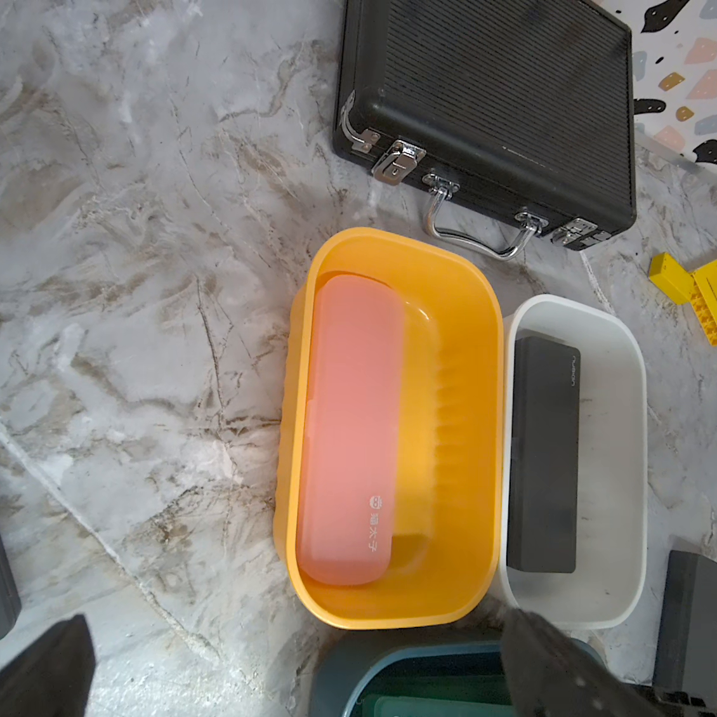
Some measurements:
approach-axis distance from the jaw tips to the pink case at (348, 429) = 21.0 cm.
